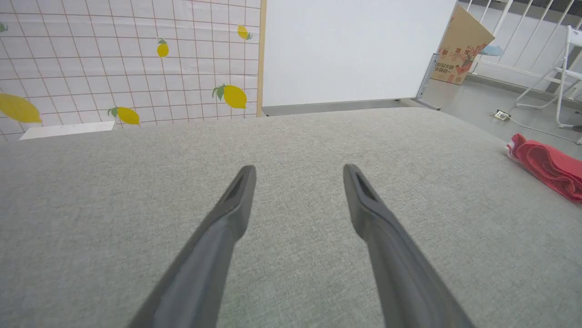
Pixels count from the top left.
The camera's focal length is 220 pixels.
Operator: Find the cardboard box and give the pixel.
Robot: (x=459, y=46)
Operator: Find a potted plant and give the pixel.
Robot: potted plant not visible
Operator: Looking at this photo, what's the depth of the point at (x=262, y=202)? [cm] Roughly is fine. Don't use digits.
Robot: eighteen centimetres
